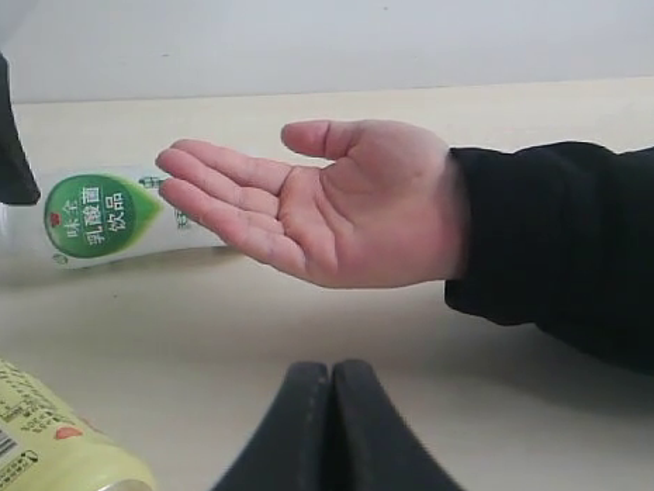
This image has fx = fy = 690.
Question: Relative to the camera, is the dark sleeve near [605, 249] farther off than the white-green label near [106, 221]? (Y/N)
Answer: N

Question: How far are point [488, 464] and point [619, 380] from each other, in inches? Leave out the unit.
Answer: 3.6

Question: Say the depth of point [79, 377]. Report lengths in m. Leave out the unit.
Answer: 0.376

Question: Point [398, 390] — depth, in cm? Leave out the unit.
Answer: 36.6

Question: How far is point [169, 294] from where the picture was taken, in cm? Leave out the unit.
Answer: 43.0

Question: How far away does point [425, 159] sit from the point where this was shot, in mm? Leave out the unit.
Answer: 302

